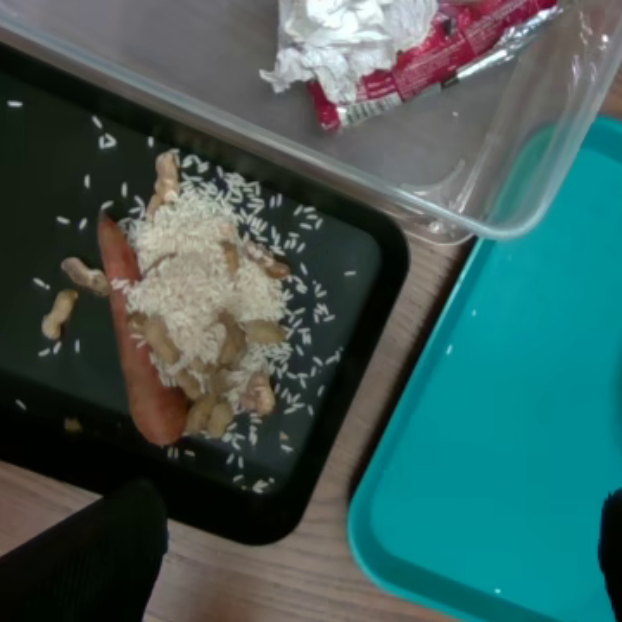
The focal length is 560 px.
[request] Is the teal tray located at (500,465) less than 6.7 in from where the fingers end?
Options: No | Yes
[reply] No
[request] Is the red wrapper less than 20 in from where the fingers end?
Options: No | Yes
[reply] Yes
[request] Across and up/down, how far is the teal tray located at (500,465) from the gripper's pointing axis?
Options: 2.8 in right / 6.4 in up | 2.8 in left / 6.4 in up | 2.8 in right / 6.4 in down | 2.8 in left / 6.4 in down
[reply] 2.8 in right / 6.4 in down
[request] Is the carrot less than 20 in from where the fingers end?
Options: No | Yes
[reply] Yes
